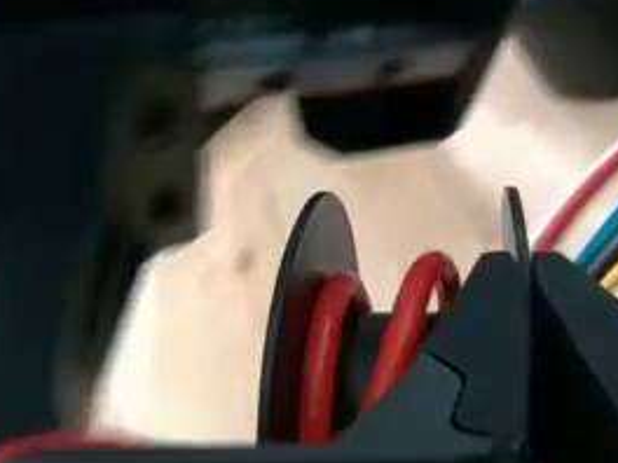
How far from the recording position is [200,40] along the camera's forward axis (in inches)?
4.69

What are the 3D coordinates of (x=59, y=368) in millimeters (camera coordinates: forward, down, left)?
(94, 15, 27)

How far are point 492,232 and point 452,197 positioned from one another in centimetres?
3.8

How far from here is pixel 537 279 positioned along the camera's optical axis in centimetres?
9.0

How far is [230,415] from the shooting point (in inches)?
15.61

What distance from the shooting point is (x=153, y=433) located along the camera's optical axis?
430 mm

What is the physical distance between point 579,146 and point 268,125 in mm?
256

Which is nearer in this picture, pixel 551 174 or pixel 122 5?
pixel 122 5

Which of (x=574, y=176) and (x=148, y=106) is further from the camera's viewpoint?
(x=574, y=176)

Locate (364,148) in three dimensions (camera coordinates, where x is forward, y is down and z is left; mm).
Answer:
(154, -17, -12)

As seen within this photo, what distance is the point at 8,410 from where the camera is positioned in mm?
92

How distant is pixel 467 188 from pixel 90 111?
0.295m

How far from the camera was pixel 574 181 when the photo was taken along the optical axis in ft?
1.068

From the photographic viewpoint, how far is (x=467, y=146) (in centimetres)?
38.8

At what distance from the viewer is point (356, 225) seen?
0.411 meters

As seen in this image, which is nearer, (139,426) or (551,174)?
(551,174)

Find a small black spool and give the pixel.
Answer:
(349,342)

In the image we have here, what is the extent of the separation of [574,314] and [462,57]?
0.216 ft
